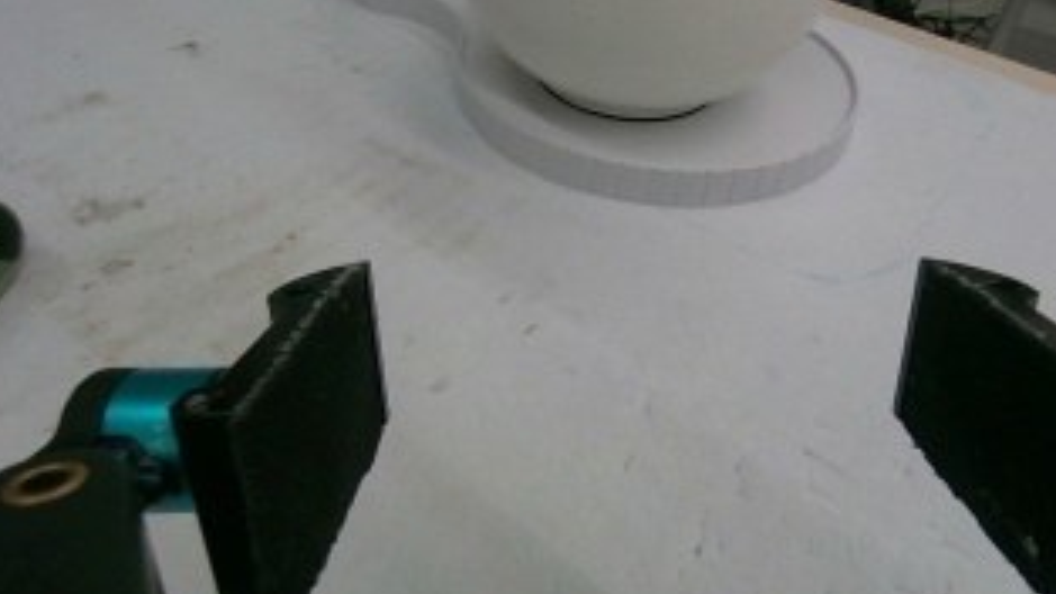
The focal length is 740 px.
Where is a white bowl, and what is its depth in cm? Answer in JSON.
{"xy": [646, 25], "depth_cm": 22.2}
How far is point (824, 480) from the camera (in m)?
0.185
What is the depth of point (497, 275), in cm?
22.9
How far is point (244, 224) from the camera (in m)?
0.237
